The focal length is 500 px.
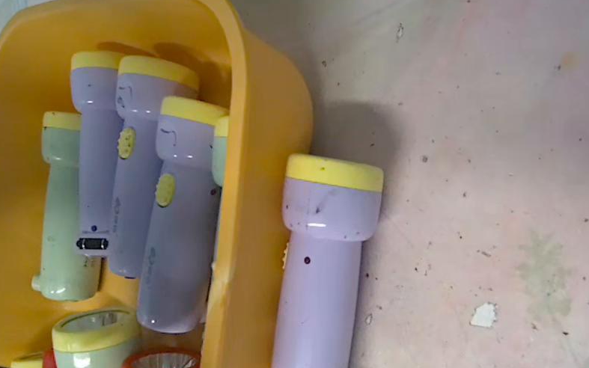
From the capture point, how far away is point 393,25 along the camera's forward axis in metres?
0.259

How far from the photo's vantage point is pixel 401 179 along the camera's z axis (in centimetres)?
24.6

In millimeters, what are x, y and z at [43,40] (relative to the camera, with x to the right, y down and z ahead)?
(-154, -82, 355)

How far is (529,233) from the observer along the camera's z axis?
202 millimetres

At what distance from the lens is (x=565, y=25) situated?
0.204m

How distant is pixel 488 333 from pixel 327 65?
0.158m

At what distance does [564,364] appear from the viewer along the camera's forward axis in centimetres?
18.6

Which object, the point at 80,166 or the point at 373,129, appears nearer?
the point at 373,129

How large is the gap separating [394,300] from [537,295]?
0.069 metres

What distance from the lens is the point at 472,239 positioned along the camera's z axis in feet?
0.716

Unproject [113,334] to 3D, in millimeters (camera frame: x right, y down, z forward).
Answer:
(-101, 82, 303)

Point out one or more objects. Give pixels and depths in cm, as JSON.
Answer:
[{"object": "storage box", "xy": [243, 230], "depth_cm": 21.7}]

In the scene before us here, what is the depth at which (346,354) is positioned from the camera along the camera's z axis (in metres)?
0.235

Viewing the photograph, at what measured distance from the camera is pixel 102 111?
0.337 metres

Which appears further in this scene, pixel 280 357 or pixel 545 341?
pixel 280 357

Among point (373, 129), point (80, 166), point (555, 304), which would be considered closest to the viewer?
point (555, 304)

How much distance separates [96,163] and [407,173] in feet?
0.653
